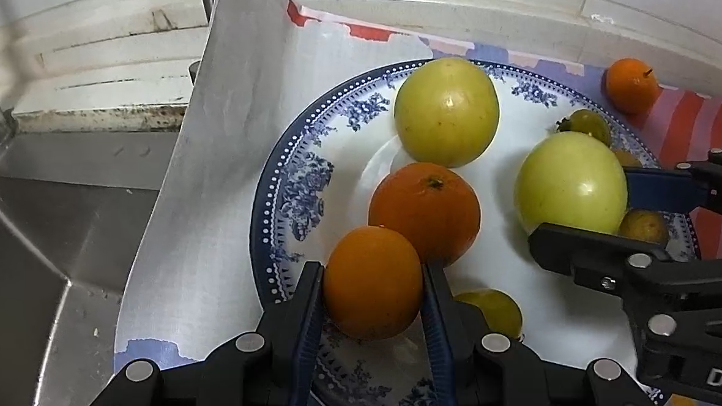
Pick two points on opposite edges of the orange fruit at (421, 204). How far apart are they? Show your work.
Physical size ≈ 4.0 cm
Opposite edges: (384, 178), (472, 241)
Size in the image = √((472 − 384)² + (241 − 178)²) = 108 px
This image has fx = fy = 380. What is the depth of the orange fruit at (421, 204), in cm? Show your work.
Distance = focal length × physical size / size in the image = 380 × 4.0 / 108 = 14.1 cm
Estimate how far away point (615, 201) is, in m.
0.123
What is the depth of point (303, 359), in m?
0.080
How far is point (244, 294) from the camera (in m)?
0.139
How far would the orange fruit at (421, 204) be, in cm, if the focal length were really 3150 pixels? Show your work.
Distance = focal length × physical size / size in the image = 3150 × 4.0 / 108 = 116.7 cm
